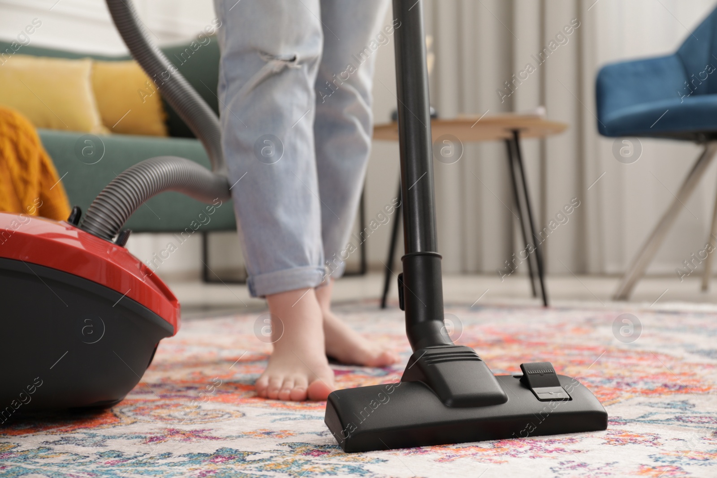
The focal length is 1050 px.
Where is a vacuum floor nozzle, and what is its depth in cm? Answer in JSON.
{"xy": [460, 423], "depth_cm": 108.0}
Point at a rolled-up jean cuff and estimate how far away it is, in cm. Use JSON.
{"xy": [285, 280], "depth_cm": 138.0}
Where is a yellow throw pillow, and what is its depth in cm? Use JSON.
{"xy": [127, 99], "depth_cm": 304.6}
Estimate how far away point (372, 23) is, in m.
1.550
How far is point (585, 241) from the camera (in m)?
3.806
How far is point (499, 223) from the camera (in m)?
4.039
